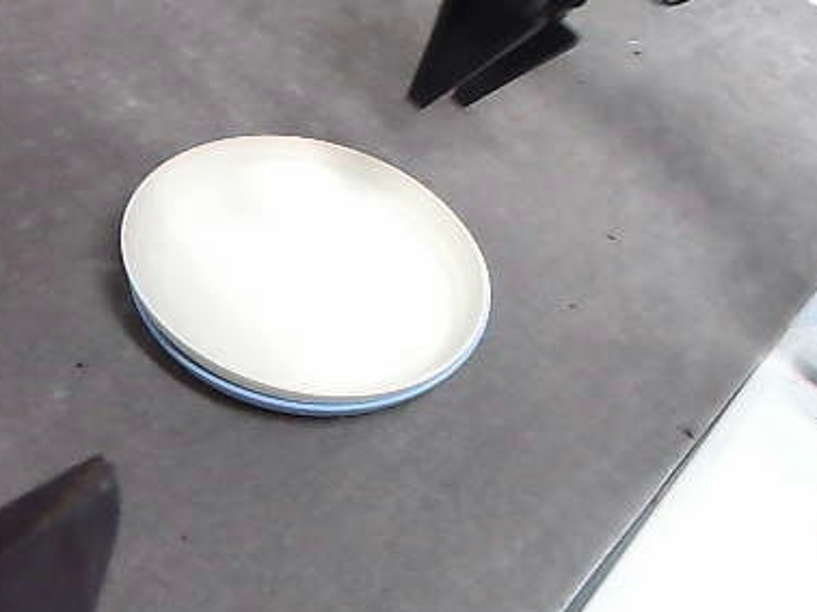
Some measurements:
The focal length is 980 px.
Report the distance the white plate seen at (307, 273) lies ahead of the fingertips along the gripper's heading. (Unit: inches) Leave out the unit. 16.2
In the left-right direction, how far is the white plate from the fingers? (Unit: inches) 4.0 left
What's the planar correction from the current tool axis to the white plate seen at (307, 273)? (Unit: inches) 4.0 left, then 5.5 down
